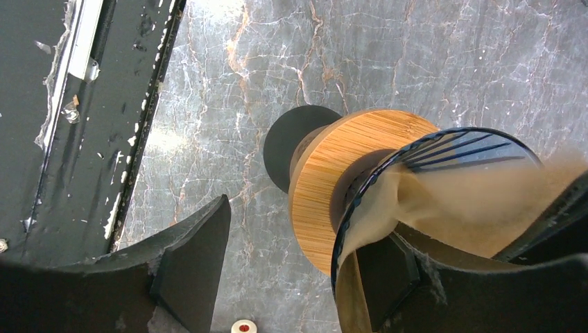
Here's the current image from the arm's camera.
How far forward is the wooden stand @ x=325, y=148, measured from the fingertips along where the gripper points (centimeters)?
1.9 cm
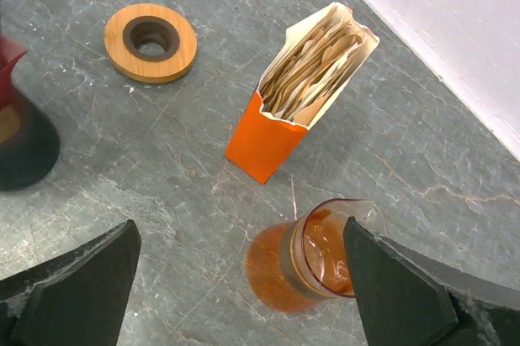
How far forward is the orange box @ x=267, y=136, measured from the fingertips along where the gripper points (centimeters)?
15.0 cm
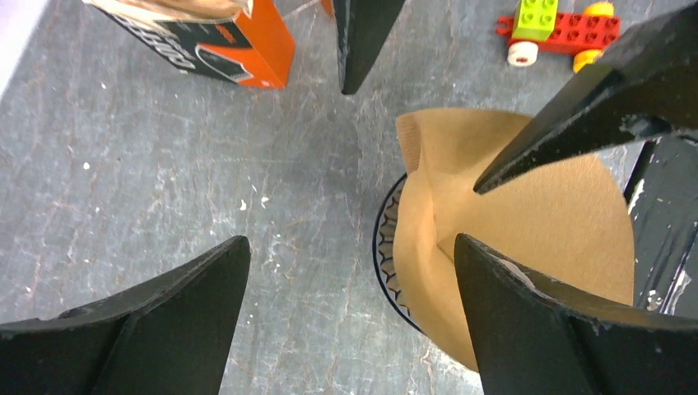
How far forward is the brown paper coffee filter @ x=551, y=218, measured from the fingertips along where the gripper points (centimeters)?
0.8 cm
